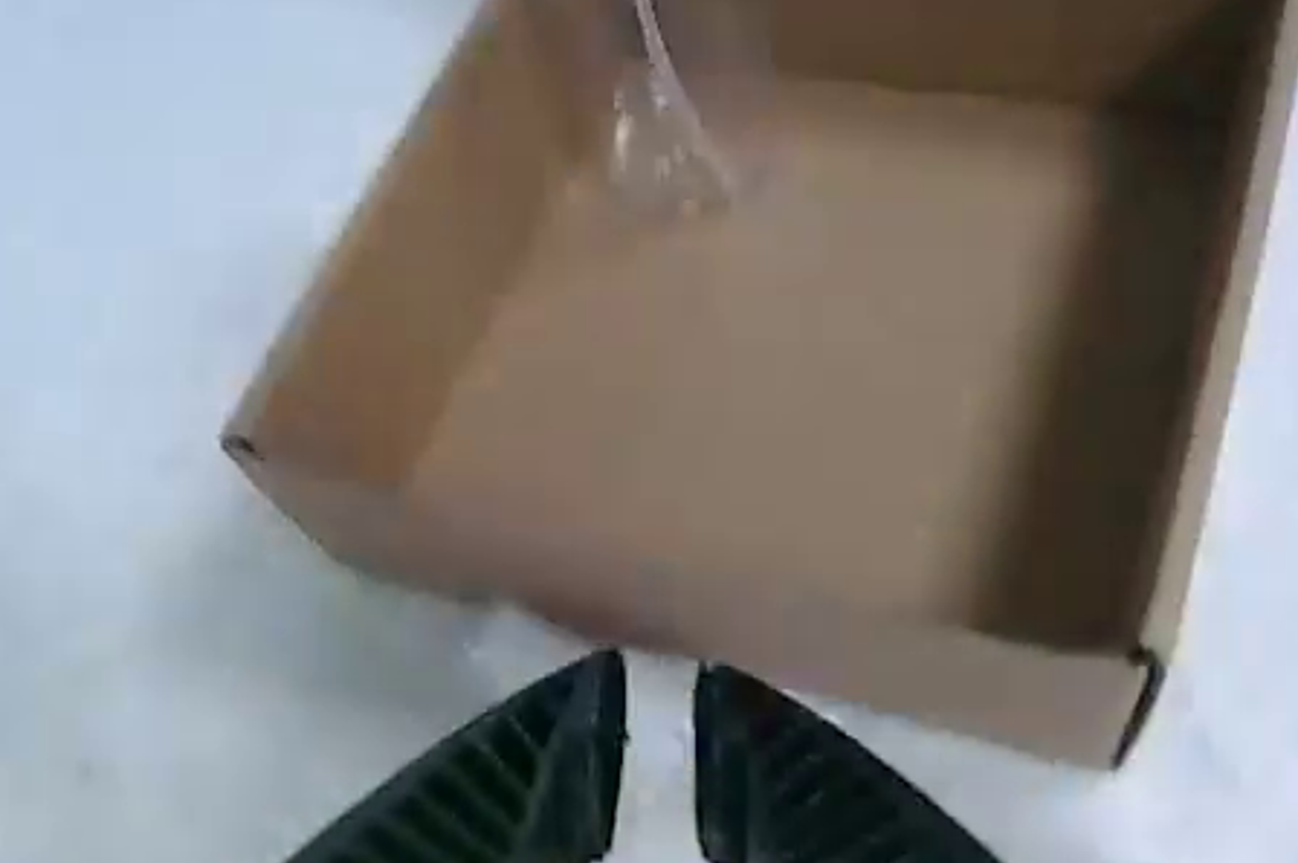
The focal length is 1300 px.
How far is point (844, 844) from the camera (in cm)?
10.9
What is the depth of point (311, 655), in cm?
26.3
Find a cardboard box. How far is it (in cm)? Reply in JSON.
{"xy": [867, 432], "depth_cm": 27.4}
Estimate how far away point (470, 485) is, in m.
0.28
